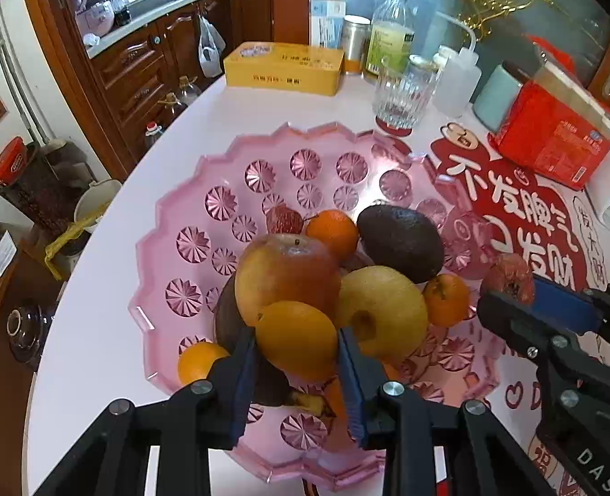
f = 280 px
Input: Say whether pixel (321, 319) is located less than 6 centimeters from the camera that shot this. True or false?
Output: false
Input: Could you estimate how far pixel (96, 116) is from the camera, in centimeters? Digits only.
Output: 71.2
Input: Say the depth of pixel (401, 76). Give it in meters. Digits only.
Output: 0.296
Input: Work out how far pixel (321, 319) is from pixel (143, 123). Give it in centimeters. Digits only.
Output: 136.6
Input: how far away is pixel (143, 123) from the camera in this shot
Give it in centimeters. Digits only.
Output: 105.9
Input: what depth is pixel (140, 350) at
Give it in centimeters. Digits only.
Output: 19.8
